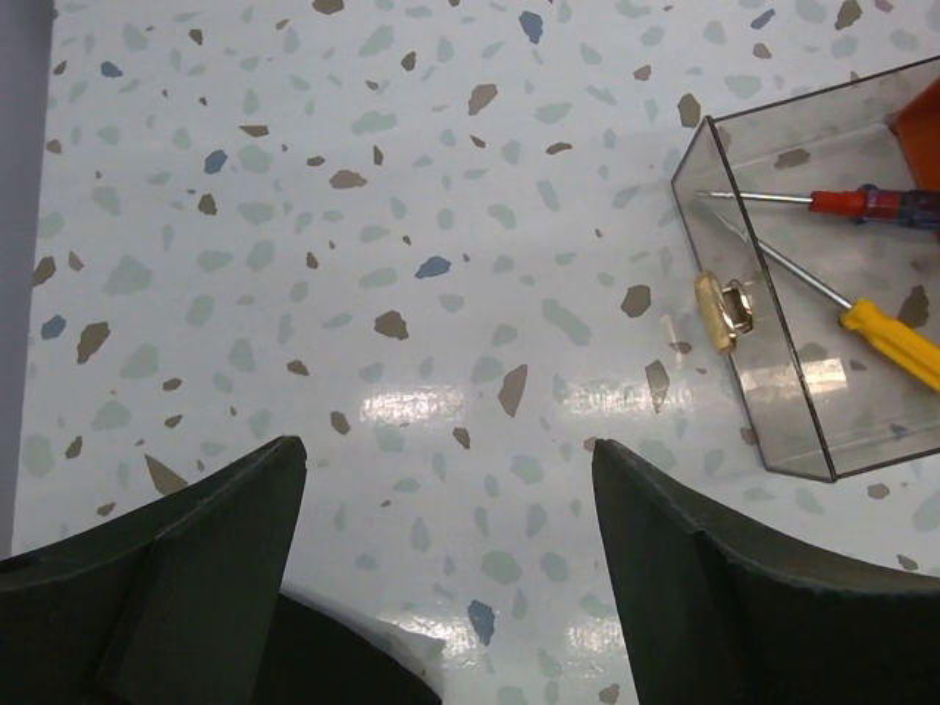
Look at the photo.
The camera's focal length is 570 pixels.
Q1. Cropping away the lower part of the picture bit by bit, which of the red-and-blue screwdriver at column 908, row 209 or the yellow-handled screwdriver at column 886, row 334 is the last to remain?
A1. The red-and-blue screwdriver

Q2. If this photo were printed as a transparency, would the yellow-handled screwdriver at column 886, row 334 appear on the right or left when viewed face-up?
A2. Right

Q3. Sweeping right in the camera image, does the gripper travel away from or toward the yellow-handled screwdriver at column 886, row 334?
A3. Toward

